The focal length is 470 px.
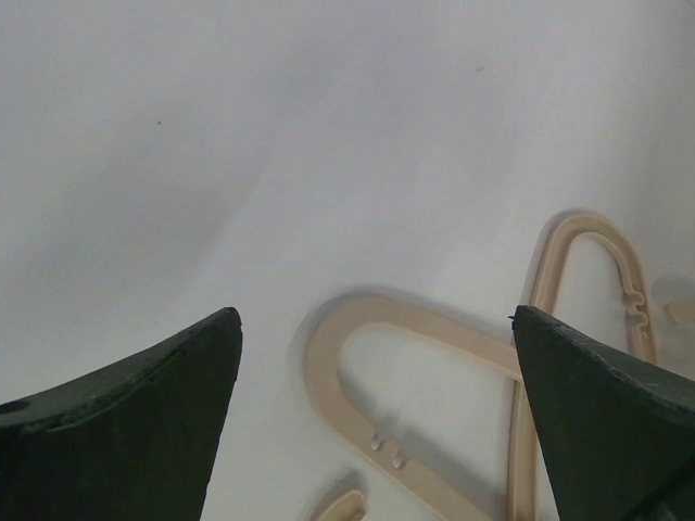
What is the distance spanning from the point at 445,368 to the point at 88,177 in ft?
0.696

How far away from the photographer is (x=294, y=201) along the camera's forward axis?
10.45 inches

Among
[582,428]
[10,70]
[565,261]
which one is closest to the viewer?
[582,428]

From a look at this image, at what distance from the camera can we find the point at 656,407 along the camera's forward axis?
69mm

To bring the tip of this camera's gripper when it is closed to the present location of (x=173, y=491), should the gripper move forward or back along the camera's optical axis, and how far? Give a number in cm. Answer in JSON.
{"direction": "back", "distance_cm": 4.5}

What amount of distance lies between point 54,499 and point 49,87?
0.785ft

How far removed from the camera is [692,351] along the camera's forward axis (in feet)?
1.057

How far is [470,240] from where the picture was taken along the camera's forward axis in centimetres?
29.2

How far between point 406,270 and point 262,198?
92 millimetres

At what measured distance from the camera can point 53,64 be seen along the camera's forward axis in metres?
0.249

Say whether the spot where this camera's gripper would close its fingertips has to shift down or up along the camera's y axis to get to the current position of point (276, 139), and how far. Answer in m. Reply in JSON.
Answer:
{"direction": "up", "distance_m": 0.088}

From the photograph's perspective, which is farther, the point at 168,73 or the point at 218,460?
the point at 168,73

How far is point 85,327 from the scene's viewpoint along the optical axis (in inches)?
8.65

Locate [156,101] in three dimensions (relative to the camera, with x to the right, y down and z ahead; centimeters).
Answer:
(-10.2, -8.6, 25.9)

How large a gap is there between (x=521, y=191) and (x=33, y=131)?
0.284m

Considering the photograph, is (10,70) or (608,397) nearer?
(608,397)

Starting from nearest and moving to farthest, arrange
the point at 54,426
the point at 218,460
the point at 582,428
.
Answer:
the point at 54,426, the point at 582,428, the point at 218,460

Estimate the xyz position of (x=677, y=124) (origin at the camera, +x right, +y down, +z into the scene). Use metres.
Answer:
(0.289, -0.120, 0.386)

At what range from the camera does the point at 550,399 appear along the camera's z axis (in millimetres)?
115

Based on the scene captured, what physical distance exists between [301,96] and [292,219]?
80 mm

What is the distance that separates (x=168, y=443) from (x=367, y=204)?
197 millimetres

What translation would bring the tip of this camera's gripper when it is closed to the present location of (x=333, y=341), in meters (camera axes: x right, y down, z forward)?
(-0.016, 0.025, 0.101)

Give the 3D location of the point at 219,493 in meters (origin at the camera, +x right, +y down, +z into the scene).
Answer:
(-0.058, 0.106, 0.216)

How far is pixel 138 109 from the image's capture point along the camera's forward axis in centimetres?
25.5

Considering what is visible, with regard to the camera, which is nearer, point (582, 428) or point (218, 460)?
point (582, 428)

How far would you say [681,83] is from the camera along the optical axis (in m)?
0.403

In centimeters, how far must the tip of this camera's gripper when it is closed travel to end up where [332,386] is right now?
10.7
